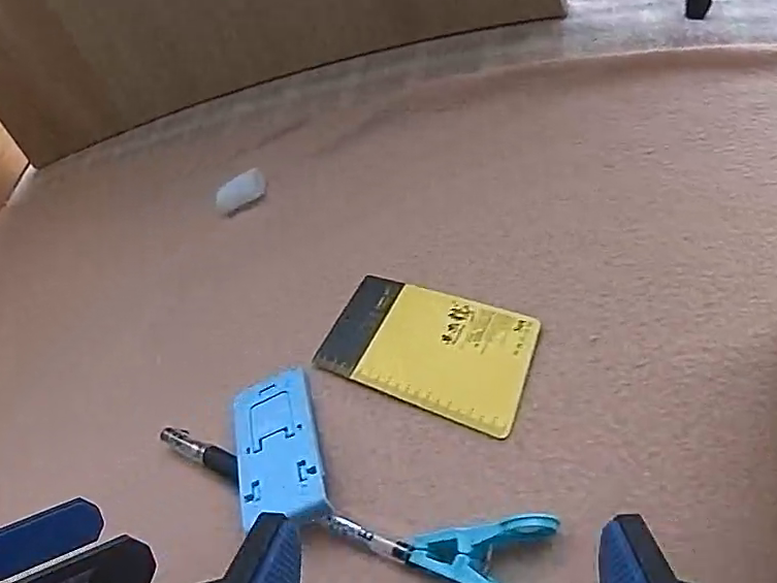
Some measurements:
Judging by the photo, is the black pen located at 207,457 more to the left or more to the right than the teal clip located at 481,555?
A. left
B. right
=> A. left
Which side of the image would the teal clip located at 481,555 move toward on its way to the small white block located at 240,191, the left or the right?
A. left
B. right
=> A. left
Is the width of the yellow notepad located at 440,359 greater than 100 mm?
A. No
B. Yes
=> A. No
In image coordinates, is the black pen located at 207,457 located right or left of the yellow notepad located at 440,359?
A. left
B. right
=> A. left
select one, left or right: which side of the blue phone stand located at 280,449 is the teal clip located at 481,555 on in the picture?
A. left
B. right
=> B. right
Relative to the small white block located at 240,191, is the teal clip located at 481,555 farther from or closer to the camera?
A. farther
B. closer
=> B. closer
